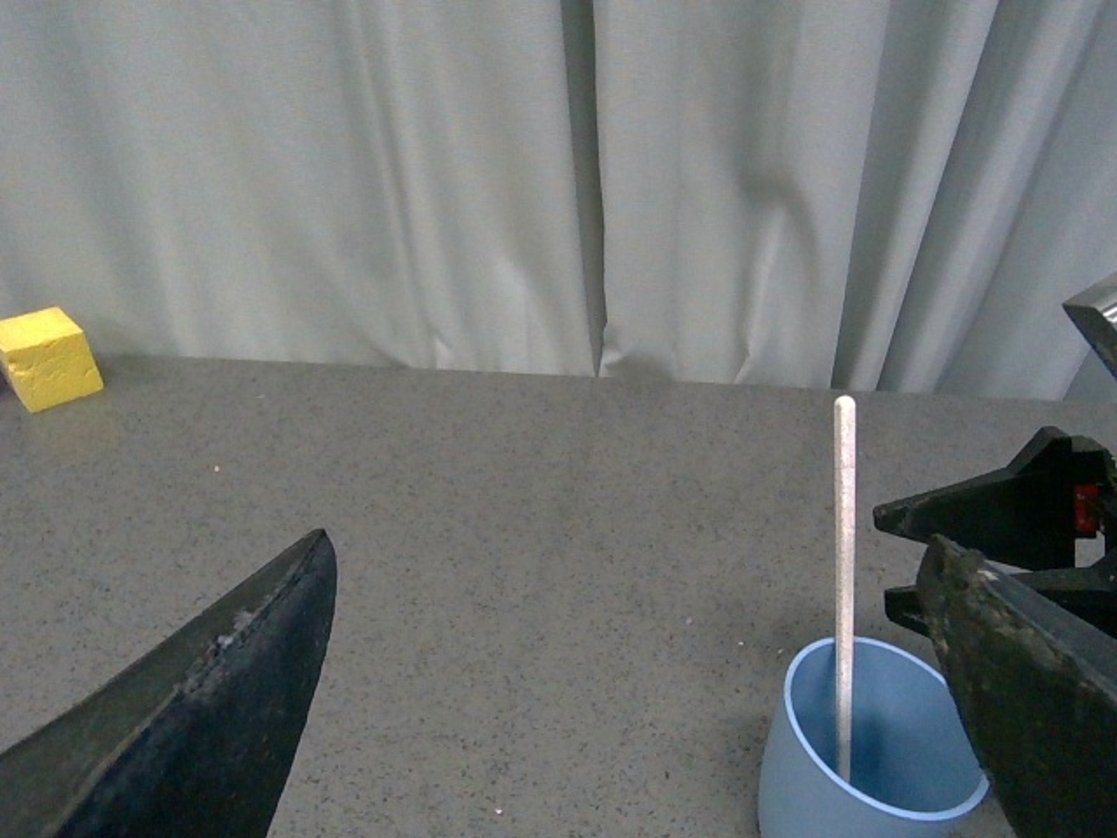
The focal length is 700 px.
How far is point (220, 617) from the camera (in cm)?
7.6
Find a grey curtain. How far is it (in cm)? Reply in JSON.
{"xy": [561, 173], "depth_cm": 57.2}
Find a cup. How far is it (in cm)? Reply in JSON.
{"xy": [871, 760], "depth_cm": 33.0}
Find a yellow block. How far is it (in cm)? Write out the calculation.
Position in the image: (47, 360)
Endpoints: (32, 313), (62, 404)
Span in the image = √((62 − 32)² + (404 − 313)²) = 96 px
Real span ≈ 8.2 cm
Distance from the camera = focal length × real span ÷ span in the image = 700 × 8.2 ÷ 96 = 59.8 cm
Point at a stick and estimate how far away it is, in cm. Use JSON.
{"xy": [847, 578], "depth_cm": 28.2}
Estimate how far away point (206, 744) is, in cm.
6.8
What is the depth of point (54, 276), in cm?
62.0
